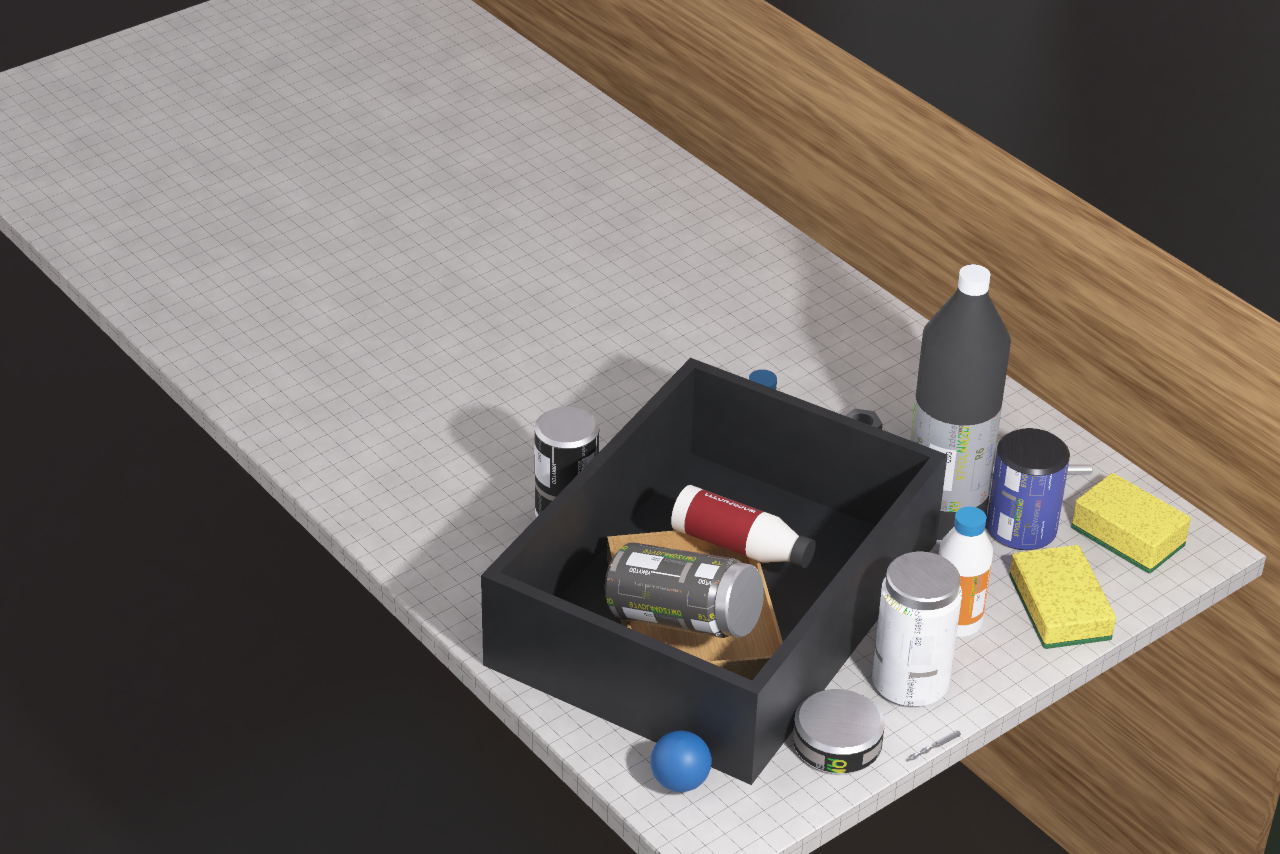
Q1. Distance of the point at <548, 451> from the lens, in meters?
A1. 2.58 m.

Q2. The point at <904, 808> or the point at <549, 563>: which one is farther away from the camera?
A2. The point at <904, 808>.

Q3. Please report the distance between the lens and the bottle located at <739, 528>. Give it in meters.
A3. 2.54 m.

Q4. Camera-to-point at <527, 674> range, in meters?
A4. 2.47 m.

